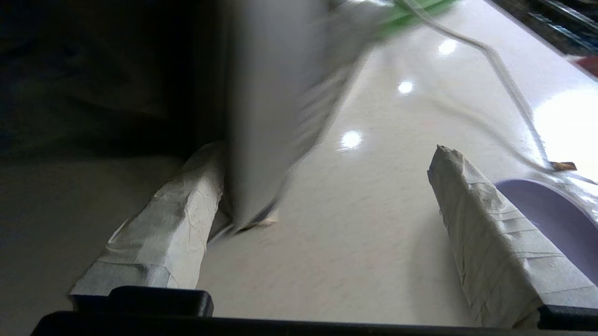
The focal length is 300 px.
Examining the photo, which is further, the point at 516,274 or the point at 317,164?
the point at 317,164

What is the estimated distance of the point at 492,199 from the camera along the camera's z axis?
0.091 meters

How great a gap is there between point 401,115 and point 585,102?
1.107ft

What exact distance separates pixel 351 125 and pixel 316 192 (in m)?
0.102

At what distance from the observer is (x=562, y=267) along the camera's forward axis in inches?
2.85

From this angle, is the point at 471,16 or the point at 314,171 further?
the point at 471,16

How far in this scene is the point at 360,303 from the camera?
27.7 cm

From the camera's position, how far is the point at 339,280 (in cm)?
28.0

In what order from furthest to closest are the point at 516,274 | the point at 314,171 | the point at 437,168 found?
the point at 314,171 > the point at 437,168 > the point at 516,274

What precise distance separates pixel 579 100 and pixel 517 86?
114 millimetres

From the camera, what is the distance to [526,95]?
0.453m

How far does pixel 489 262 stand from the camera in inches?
3.24

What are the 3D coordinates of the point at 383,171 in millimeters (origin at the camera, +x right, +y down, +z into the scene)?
(96, 3, 346)

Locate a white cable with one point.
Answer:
[504,74]

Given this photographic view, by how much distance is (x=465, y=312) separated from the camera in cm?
30.0

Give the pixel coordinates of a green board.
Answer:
[411, 10]

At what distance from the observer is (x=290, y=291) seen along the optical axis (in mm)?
264

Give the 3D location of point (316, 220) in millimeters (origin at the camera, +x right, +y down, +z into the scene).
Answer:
(15, 52, 299)

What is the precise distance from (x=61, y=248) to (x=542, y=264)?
0.305 m
